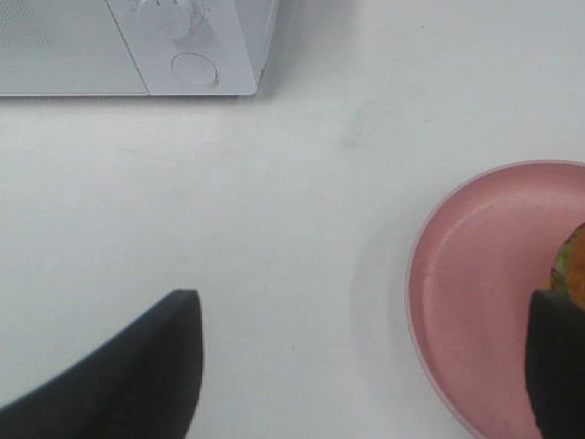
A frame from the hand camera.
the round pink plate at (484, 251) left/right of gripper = right
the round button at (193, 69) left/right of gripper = left
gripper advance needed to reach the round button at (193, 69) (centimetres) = 38.6
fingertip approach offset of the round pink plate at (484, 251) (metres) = 0.271
